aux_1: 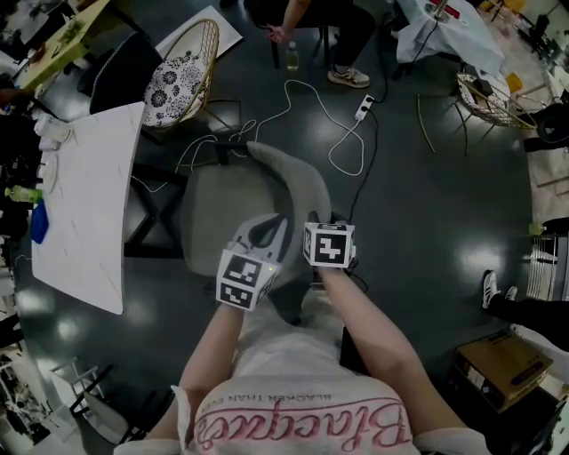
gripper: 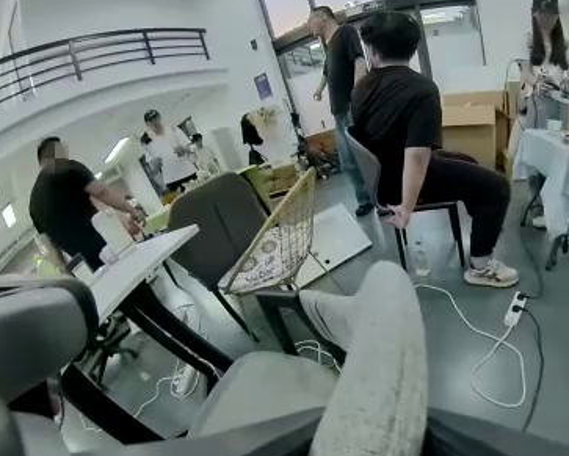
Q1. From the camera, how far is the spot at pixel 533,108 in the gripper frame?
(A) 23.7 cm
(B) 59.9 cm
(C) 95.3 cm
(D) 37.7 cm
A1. (C) 95.3 cm

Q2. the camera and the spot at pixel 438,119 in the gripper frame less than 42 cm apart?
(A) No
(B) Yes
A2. (A) No

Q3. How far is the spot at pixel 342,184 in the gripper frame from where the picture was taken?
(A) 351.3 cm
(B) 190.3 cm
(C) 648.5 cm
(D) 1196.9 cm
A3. (A) 351.3 cm

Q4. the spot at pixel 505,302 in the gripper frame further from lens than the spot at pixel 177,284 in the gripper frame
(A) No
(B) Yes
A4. (A) No

